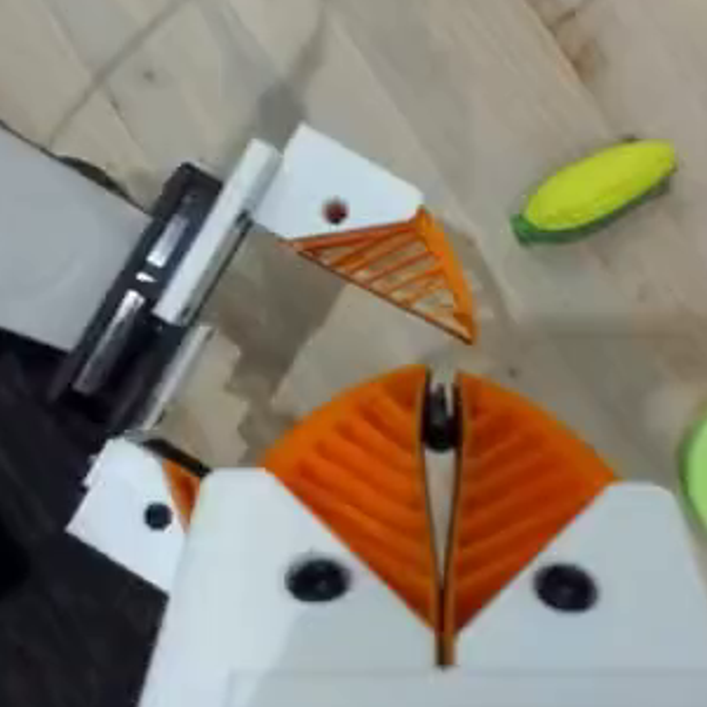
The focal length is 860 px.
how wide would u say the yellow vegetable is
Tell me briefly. My estimate is 3.4cm.
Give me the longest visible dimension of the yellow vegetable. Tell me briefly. About 9.3cm, I think.
